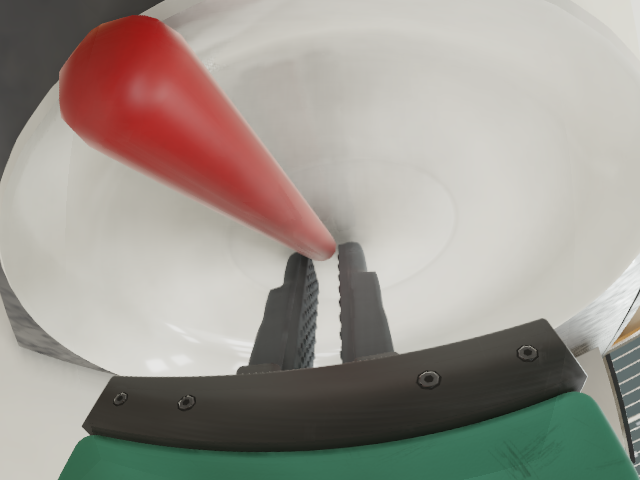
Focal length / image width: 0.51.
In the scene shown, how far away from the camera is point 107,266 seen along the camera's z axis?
0.384 feet

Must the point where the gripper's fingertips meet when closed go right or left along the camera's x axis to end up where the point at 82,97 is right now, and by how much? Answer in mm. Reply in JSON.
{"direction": "left", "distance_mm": 21}

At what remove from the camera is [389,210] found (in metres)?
0.138

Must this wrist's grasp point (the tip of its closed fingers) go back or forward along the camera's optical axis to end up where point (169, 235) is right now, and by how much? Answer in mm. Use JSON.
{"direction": "back", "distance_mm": 28}

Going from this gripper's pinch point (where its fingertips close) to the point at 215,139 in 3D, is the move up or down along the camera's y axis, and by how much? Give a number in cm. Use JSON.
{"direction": "up", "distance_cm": 2.2}

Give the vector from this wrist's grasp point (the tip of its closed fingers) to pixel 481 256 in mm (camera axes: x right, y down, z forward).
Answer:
(87, -3, 14)

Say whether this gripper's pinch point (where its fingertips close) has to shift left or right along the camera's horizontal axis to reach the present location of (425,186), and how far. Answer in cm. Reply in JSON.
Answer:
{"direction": "right", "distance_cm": 4.0}

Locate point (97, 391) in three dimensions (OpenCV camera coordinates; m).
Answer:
(-0.378, 0.257, 0.417)

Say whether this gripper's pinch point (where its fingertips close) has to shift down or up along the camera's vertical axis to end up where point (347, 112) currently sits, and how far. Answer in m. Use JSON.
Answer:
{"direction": "up", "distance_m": 0.049}

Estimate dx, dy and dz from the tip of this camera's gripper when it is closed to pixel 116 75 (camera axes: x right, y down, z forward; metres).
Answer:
(-0.018, -0.023, -0.135)

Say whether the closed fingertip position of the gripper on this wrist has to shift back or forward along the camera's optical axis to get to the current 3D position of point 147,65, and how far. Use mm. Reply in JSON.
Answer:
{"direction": "back", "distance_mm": 134}

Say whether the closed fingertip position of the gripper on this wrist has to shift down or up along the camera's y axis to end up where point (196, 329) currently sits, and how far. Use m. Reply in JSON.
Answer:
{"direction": "down", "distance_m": 0.044}

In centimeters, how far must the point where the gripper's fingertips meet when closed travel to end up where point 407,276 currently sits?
6.3

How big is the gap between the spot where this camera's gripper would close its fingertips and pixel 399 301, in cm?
7.8

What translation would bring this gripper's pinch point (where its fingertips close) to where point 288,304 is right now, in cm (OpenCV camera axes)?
(-1.5, 1.0, -4.2)

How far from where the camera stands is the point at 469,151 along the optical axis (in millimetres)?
105

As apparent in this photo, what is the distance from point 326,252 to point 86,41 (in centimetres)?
10.6

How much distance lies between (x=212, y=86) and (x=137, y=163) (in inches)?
0.40

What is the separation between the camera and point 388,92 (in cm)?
8.1

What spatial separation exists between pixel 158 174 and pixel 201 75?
0.011 metres
